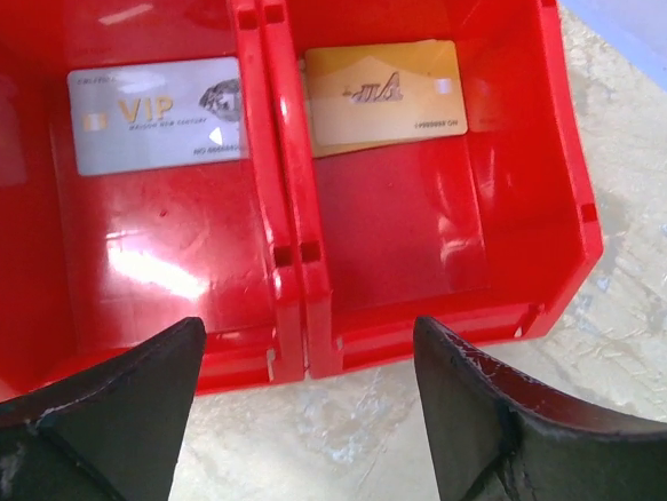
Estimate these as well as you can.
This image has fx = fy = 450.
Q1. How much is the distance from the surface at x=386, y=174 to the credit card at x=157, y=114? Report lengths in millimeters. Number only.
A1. 125

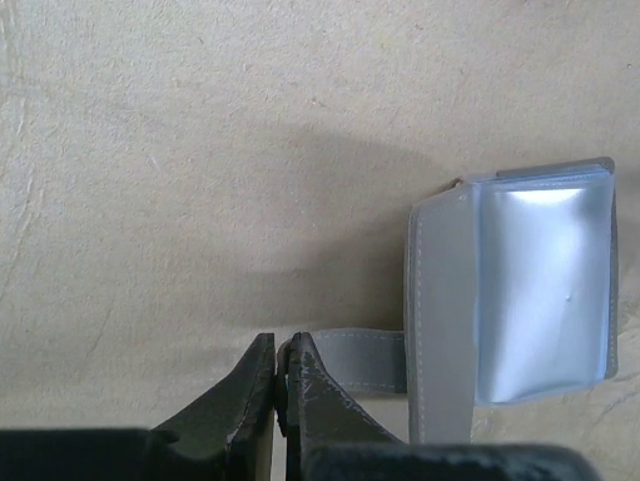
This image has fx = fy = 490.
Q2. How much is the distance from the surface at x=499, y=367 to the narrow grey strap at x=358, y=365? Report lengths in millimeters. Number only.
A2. 60

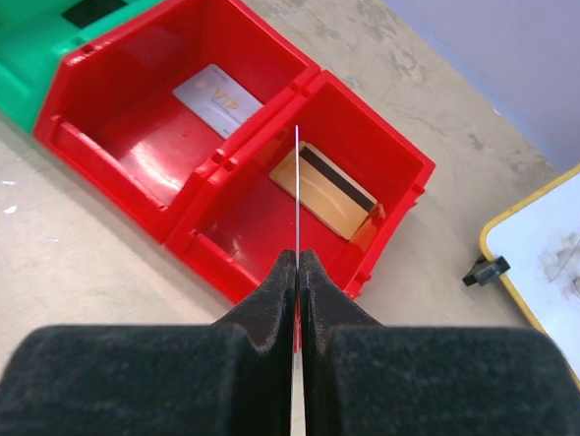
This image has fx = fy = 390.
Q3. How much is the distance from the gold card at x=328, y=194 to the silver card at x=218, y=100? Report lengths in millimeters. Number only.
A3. 132

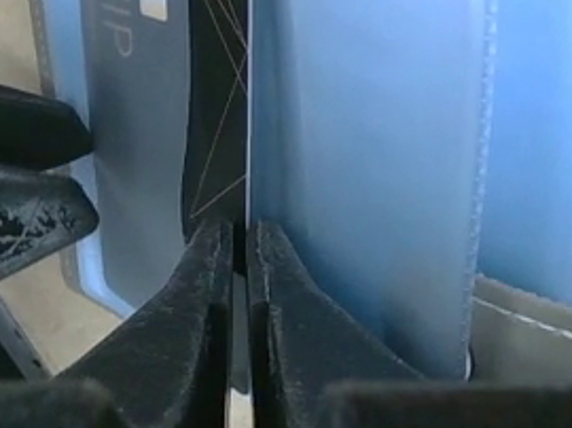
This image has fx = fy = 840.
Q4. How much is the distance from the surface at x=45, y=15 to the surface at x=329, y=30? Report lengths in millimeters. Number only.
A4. 85

